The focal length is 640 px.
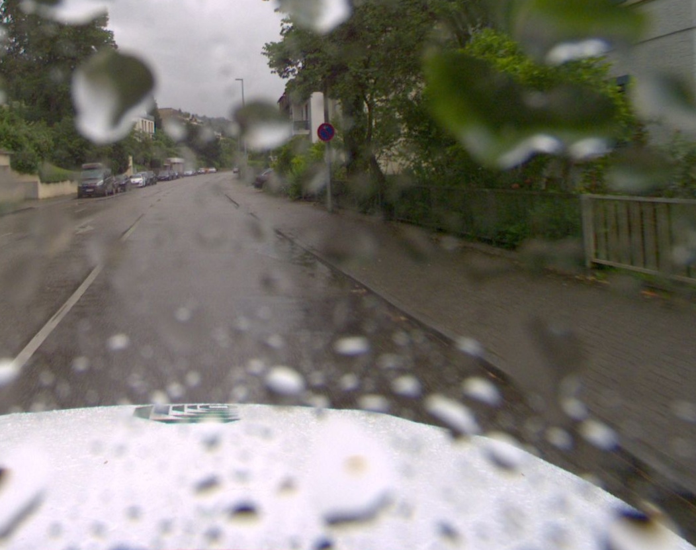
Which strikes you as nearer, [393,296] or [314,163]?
[393,296]

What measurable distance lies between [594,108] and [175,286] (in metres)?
6.45

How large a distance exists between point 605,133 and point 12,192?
3635cm

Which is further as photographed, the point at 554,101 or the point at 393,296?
the point at 554,101

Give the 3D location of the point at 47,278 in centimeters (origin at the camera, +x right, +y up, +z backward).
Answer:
(-428, -13, -861)

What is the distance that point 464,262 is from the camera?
32.7ft

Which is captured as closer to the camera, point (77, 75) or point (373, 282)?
point (373, 282)

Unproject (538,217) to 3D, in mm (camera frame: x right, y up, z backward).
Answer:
(2448, 843, -9777)

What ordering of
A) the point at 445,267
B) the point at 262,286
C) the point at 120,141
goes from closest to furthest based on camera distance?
1. the point at 262,286
2. the point at 445,267
3. the point at 120,141

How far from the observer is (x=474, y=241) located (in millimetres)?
11734

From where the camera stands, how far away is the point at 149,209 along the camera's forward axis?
2412 cm

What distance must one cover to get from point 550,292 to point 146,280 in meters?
4.88

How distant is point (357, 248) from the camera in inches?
473

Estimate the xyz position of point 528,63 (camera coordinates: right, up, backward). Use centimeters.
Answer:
(242, 297, -963)

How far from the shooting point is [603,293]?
25.5ft

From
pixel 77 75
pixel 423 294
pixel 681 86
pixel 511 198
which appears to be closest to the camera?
pixel 423 294

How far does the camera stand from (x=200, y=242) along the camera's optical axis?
1331 centimetres

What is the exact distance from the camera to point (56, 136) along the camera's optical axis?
48851mm

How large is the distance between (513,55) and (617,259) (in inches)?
133

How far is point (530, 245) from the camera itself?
1017 centimetres

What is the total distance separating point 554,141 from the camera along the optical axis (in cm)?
1105

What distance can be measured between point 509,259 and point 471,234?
215 centimetres

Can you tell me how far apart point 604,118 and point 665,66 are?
3608 millimetres
